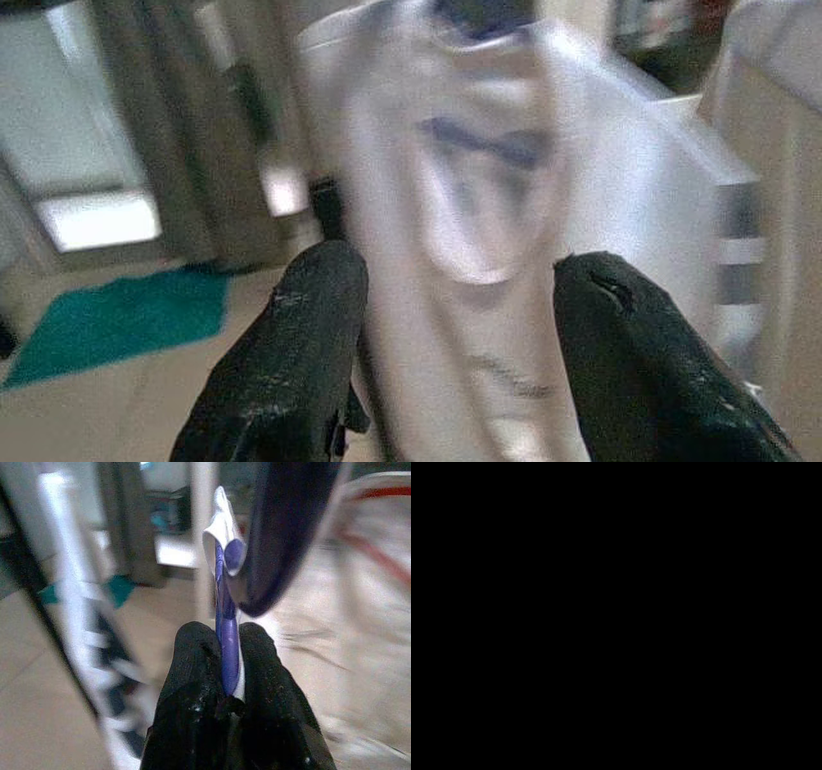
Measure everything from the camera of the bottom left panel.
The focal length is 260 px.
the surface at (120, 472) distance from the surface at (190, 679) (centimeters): 118.6
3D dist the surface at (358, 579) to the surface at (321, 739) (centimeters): 24.7
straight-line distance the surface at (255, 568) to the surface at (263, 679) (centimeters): 2.9
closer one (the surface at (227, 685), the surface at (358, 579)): surface at (227, 685)
